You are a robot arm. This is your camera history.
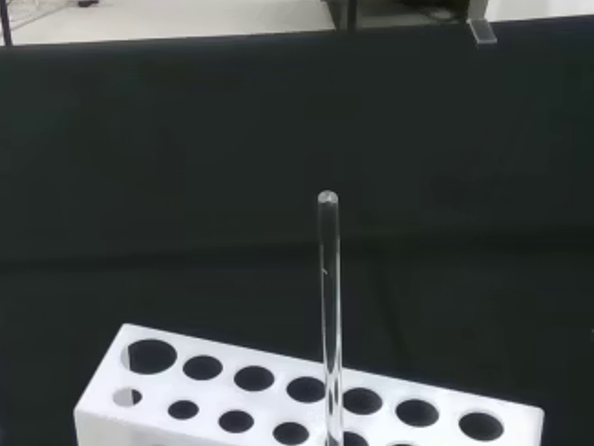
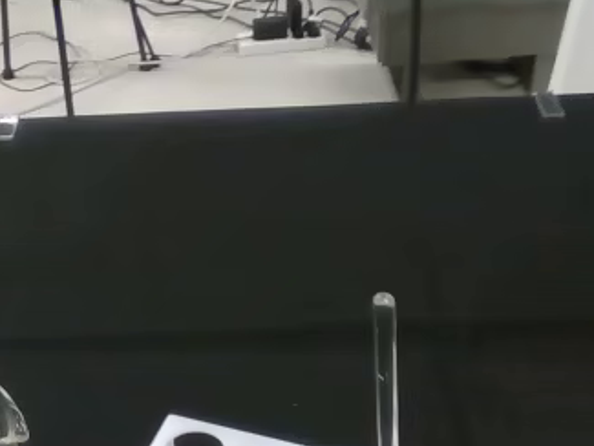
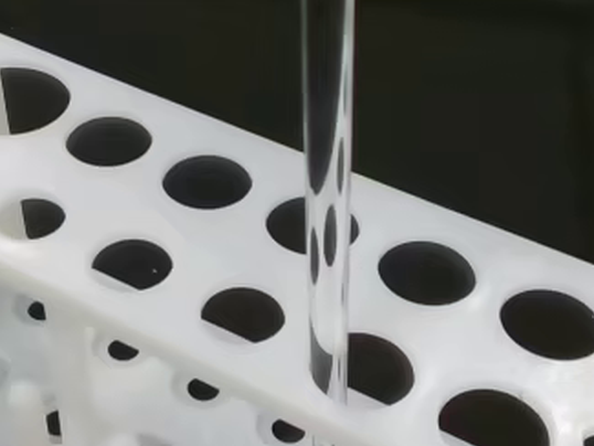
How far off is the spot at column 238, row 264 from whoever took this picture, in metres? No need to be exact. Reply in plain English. Somewhere near 0.24 m.
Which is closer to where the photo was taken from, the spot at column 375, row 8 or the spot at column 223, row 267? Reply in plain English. The spot at column 223, row 267 is closest.
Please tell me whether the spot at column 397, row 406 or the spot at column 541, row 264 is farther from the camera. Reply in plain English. I think the spot at column 541, row 264.
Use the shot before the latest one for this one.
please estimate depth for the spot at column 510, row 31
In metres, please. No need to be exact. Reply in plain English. About 2.52 m.
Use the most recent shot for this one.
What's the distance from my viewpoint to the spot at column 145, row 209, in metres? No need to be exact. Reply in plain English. It's about 0.25 m away.
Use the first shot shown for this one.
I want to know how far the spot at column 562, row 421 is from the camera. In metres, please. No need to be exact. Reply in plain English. Somewhere near 0.69 m.
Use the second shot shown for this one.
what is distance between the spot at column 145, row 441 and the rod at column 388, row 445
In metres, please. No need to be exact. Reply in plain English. Straight line: 0.28 m.
